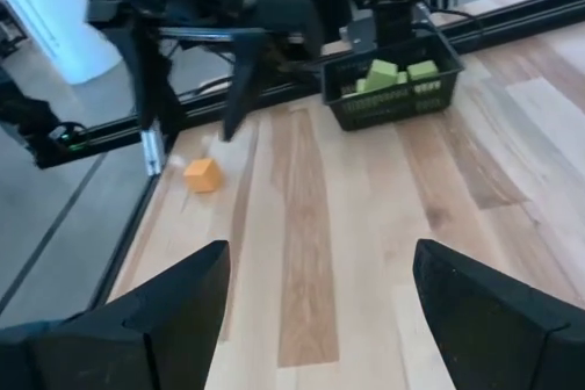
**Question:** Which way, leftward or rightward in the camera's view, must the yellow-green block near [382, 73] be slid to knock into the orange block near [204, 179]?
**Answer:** Leftward.

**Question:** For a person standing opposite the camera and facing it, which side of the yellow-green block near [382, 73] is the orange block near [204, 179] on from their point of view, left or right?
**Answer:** Right.

